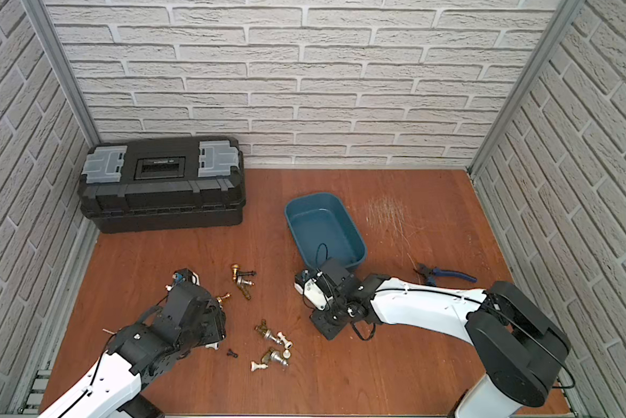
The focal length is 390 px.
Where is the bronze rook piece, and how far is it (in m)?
(265, 358), 0.848 m
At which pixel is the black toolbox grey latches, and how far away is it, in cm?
(179, 181), 95.5 cm
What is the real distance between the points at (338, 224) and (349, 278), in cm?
36.6
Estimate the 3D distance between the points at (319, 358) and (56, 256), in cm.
70.8
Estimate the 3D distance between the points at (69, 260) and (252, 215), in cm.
51.8
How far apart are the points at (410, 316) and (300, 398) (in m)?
0.355
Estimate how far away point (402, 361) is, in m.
0.861
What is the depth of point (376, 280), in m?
0.674
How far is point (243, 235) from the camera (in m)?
1.070
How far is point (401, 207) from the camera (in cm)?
113.0
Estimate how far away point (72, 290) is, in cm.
98.1
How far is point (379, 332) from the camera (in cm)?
90.1
